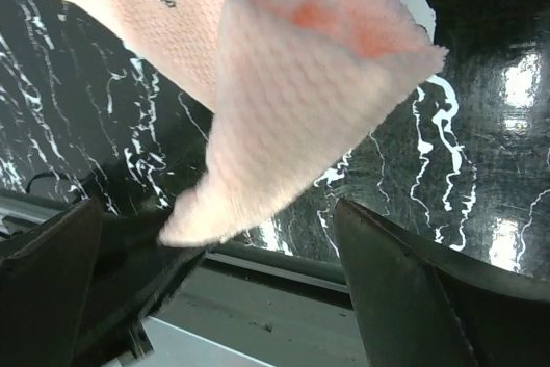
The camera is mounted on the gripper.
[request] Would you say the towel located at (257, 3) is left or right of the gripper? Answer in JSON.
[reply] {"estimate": "right"}
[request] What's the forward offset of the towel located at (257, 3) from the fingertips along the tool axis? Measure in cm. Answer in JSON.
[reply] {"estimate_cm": 2.9}
